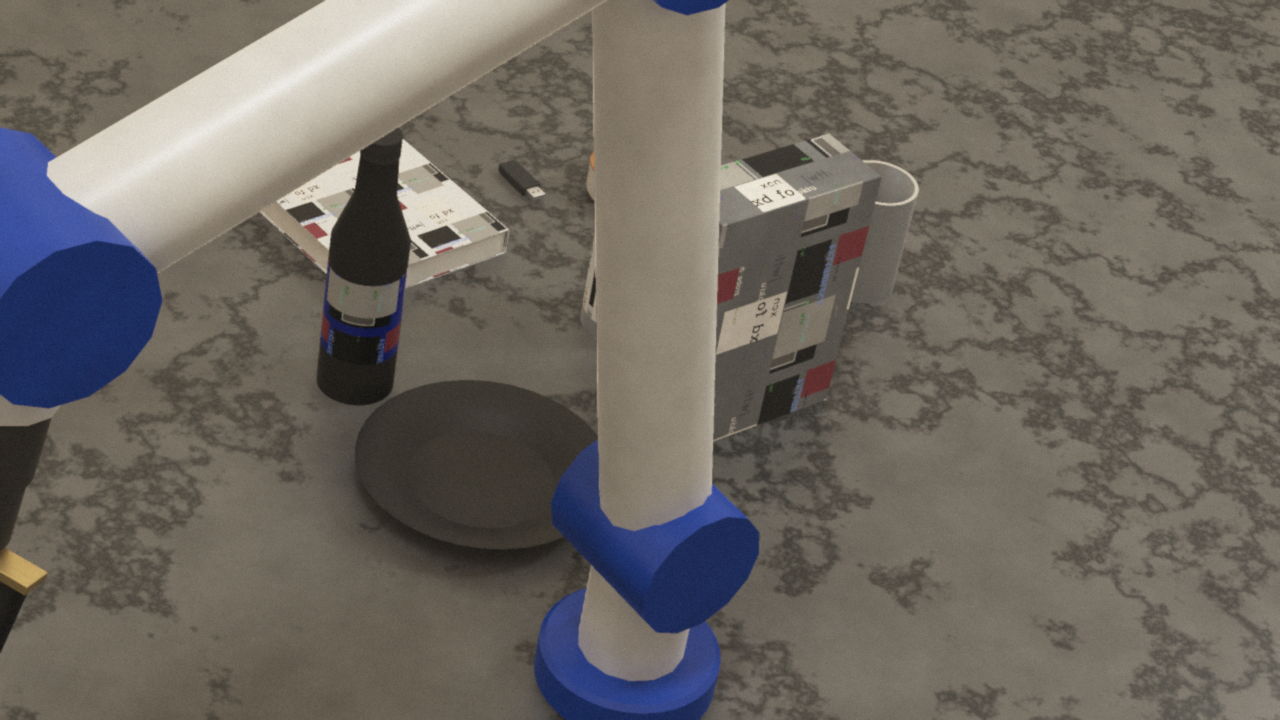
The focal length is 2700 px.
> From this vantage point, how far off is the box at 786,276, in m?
2.0
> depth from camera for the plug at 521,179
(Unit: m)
2.3
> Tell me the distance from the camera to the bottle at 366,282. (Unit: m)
2.0
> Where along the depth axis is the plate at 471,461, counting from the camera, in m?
2.0
